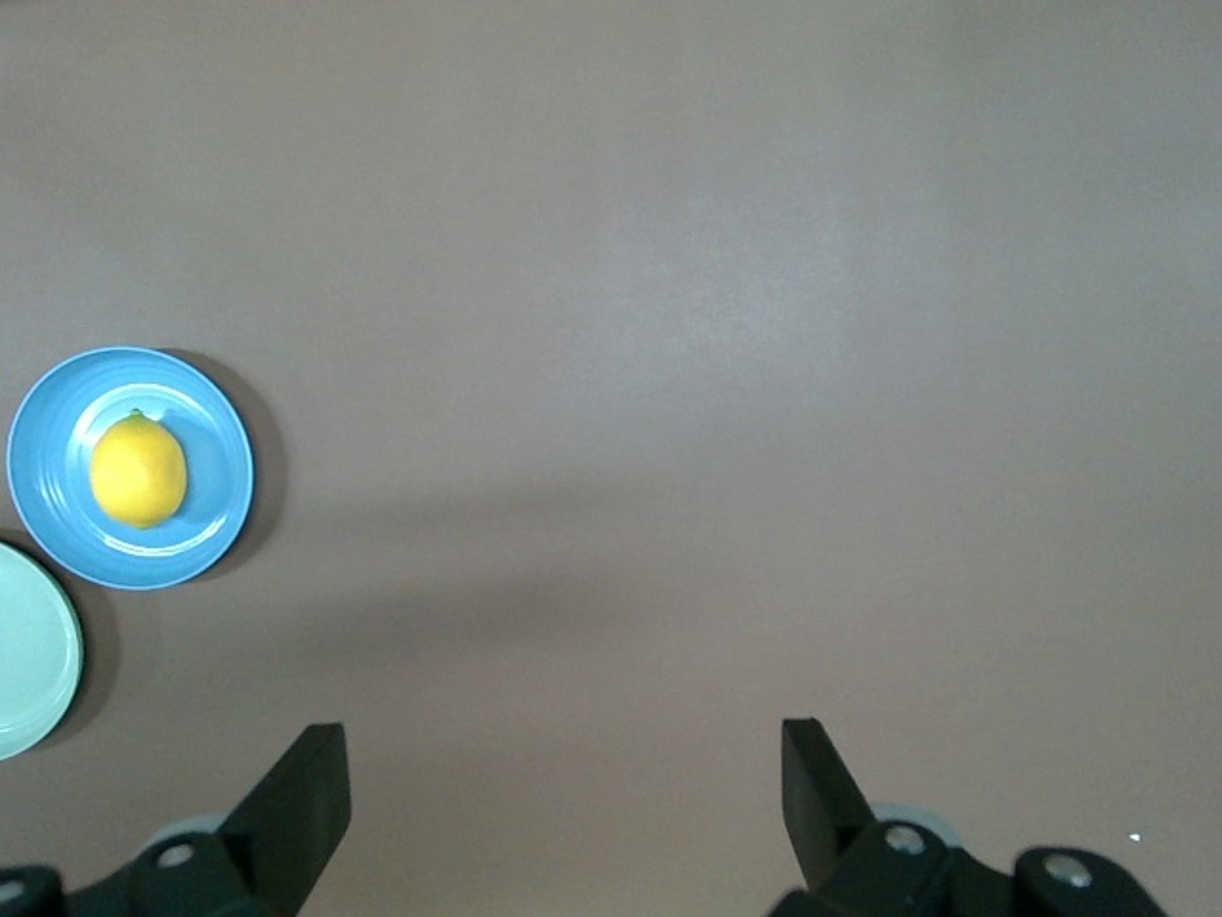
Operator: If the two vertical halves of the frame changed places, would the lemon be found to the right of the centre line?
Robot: yes
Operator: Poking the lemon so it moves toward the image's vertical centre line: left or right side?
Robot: left
